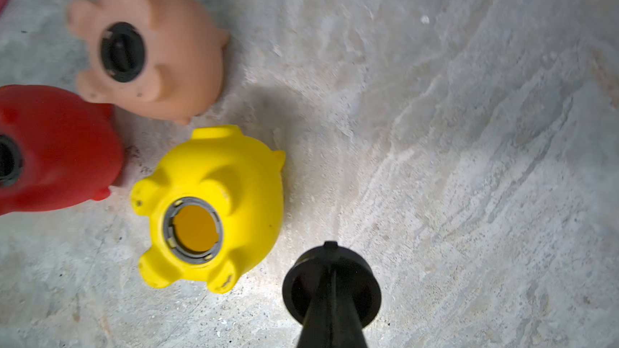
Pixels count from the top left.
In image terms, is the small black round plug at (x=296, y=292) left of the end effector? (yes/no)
yes

